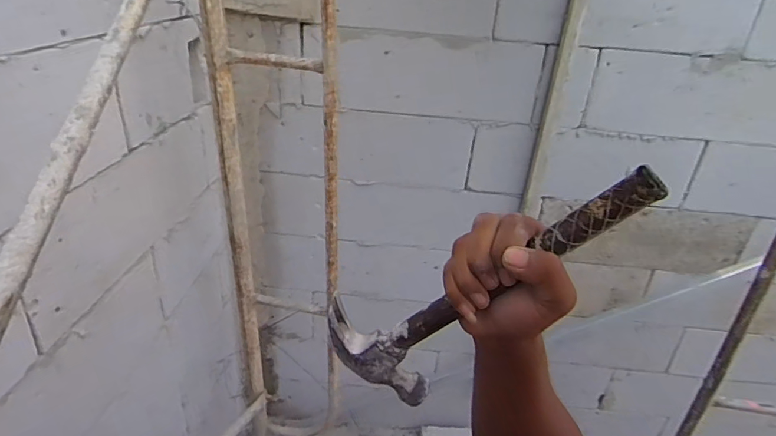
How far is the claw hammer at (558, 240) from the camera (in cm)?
34.1
